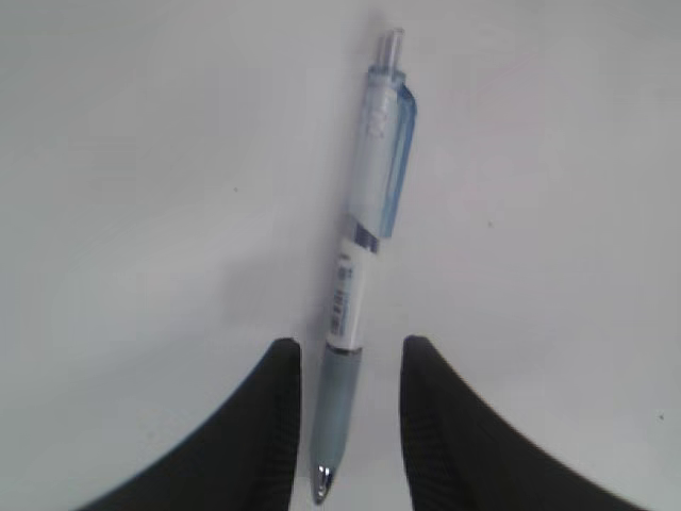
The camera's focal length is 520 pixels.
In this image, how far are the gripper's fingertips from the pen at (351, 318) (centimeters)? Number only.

3.6

